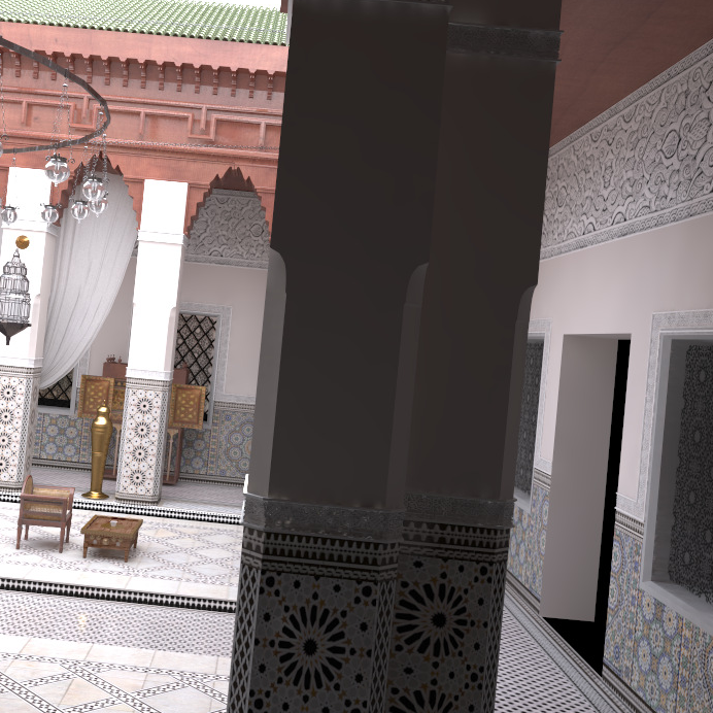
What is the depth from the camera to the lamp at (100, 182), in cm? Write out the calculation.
Edges: (101, 132), (101, 214)
Real size across the view ≈ 31.9 cm
Apparent size = 214 - 132 = 82 px
Focal length ≈ 910 px
Distance = focal length × real size / apparent size = 910 × 31.9 / 82 = 354.0 cm
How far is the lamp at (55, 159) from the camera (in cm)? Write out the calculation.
Edges: (65, 76), (65, 180)
Real size across the view ≈ 32.5 cm
Apparent size = 180 - 76 = 104 px
Distance = focal length × real size / apparent size = 910 × 32.5 / 104 = 284.4 cm
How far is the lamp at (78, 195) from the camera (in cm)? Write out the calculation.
Edges: (81, 162), (84, 219)
Real size across the view ≈ 24.0 cm
Apparent size = √((84 - 81)² + (219 - 162)²) = 57 px
Distance = focal length × real size / apparent size = 910 × 24.0 / 57 = 383.2 cm
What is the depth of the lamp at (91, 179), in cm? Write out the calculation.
Edges: (100, 108), (100, 213)
Real size across the view ≈ 36.7 cm
Apparent size = 213 - 108 = 105 px
Distance = focal length × real size / apparent size = 910 × 36.7 / 105 = 318.1 cm
